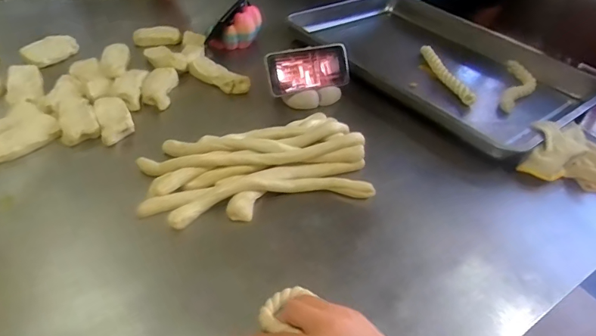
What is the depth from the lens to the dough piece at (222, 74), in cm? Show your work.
Edges: (188, 63), (248, 91)
Physical span across the line of sight ≈ 12.2 cm
Span in pixels = sqrt((248 - 188)^2 + (91 - 63)^2) = 66 px
Focal length ≈ 420 px
Distance from the camera = focal length * physical span / span in pixels = 420 * 12.2 / 66 = 77.6 cm
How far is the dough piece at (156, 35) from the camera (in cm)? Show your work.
Edges: (132, 38), (181, 34)
Physical span across the line of sight ≈ 10.0 cm
Span in pixels = sqrt((181 - 132)^2 + (38 - 34)^2) = 49 px
Distance from the camera = focal length * physical span / span in pixels = 420 * 10.0 / 49 = 85.7 cm
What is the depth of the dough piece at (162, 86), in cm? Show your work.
Edges: (161, 67), (161, 110)
Physical span across the line of sight ≈ 7.5 cm
Span in pixels = 110 - 67 = 43 px
Distance from the camera = focal length * physical span / span in pixels = 420 * 7.5 / 43 = 73.3 cm
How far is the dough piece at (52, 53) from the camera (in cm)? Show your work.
Edges: (26, 60), (75, 39)
Physical span across the line of sight ≈ 9.8 cm
Span in pixels = sqrt((75 - 26)^2 + (60 - 39)^2) = 53 px
Distance from the camera = focal length * physical span / span in pixels = 420 * 9.8 / 53 = 77.7 cm
